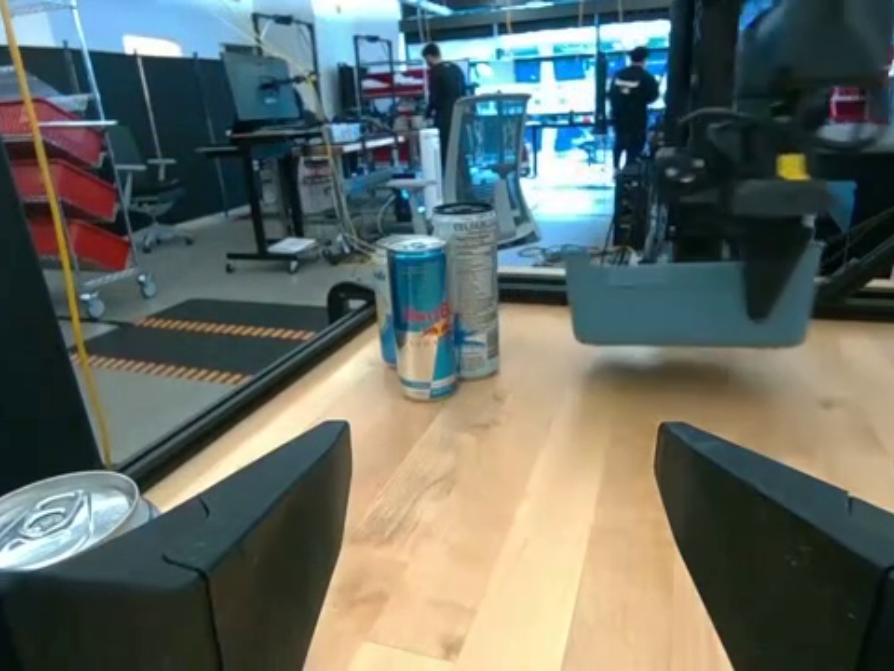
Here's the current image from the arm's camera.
Need to move the gripper away from the blue-marked silver soda can seen at (60, 515) — which way sideways should it go? right
Does moving the gripper forward 100 mm result in the fingertips stopping short of the blue-marked silver soda can seen at (60, 515)? Return a boolean. False
Which direction on screen, down or up, brings the blue can seen at (416, 254) to the blue-marked silver soda can seen at (60, 515)? down
